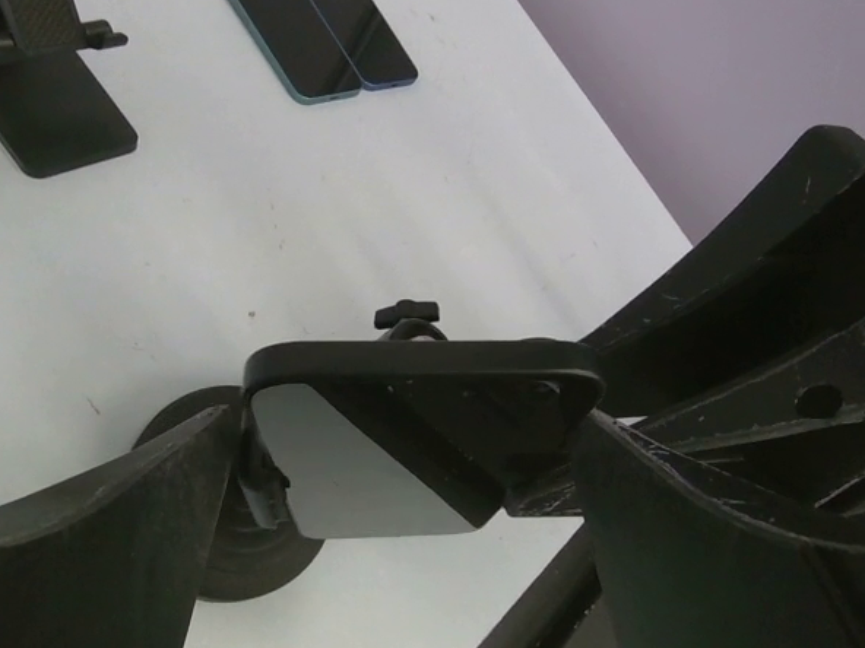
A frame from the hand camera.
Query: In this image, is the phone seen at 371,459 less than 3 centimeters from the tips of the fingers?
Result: yes
